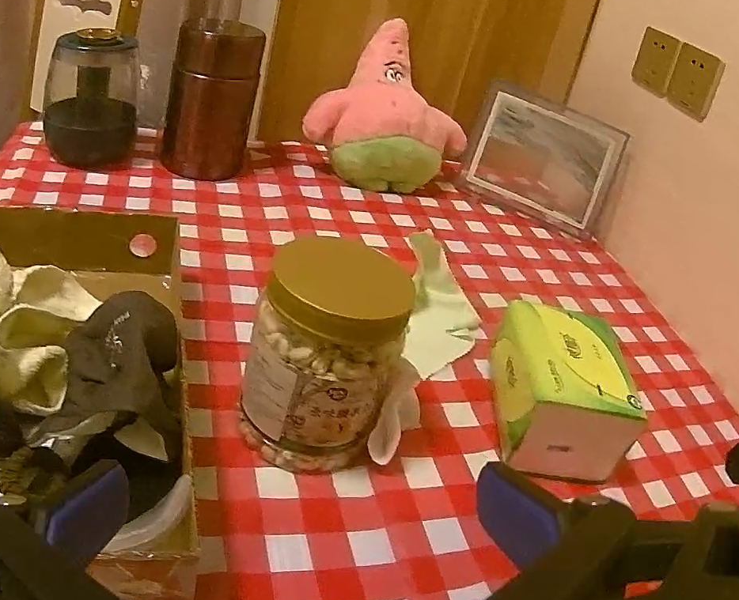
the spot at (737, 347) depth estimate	23.4 inches.
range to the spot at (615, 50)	31.9 inches.
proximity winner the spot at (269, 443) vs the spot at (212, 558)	The spot at (212, 558).
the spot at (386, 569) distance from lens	13.5 inches.
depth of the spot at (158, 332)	13.5 inches.
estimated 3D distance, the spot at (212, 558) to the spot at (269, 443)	3.6 inches.
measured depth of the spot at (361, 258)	15.1 inches.
